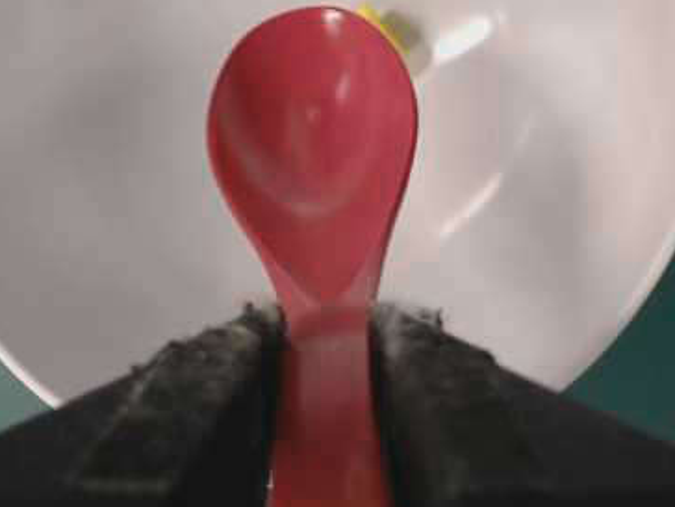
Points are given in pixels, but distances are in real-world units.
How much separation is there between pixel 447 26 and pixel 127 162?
0.071 metres

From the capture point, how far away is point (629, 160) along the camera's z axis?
0.692 feet

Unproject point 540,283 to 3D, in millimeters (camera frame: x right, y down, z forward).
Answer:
(35, 5, 210)

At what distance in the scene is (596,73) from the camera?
0.227 meters

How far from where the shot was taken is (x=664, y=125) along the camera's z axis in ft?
0.670

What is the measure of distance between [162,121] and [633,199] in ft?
0.326

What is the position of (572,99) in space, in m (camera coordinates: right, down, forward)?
(0.045, -0.030, 0.232)

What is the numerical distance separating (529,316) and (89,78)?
0.101m

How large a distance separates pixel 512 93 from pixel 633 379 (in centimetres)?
6.3

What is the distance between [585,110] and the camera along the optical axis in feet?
0.750

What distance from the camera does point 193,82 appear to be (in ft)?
0.831

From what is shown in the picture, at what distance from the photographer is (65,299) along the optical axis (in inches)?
8.76

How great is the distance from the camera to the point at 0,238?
219 millimetres

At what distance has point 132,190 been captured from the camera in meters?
0.241
